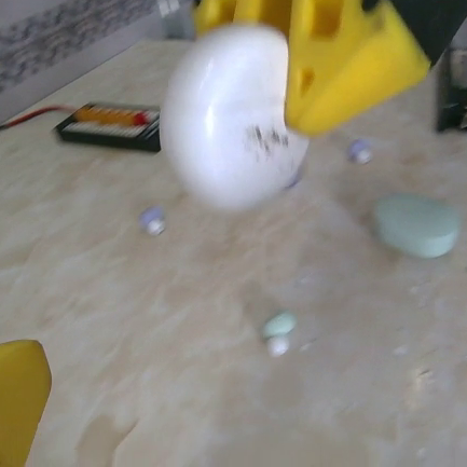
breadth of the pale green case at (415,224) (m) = 0.05
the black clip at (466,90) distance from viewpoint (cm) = 41
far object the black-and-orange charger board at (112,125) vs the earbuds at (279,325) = black-and-orange charger board
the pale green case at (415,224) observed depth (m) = 0.29
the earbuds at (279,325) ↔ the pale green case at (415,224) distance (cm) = 12
